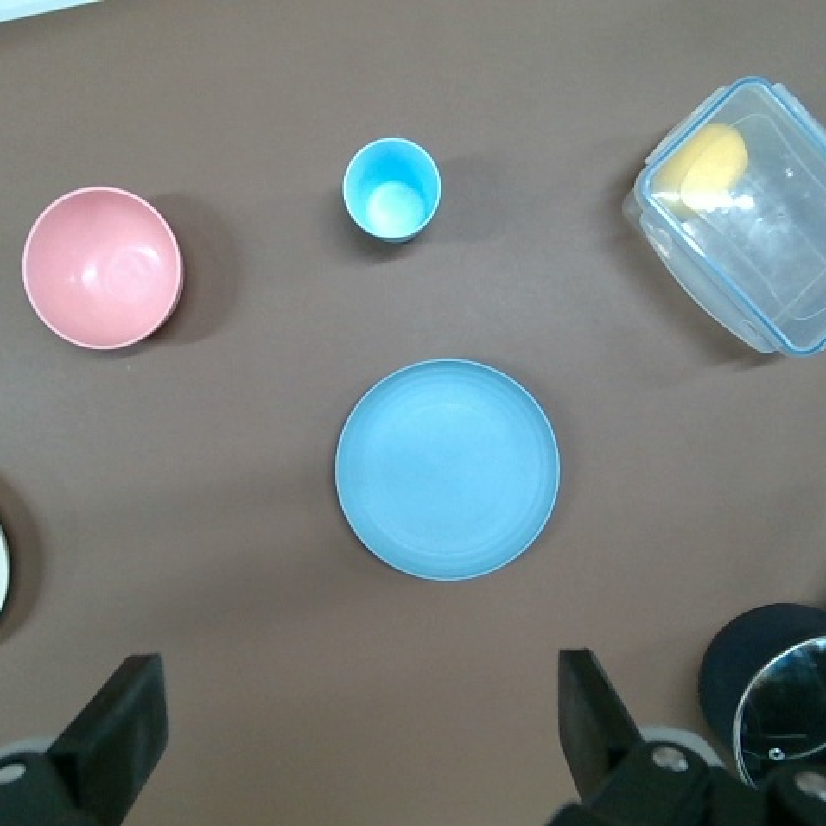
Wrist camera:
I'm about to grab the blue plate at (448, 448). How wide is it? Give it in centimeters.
20.0 cm
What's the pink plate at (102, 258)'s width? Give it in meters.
0.126 m
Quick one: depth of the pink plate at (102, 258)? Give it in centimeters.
58.0 cm
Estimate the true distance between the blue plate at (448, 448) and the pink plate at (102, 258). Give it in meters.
0.347 m
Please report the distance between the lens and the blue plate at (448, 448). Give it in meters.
0.609 m
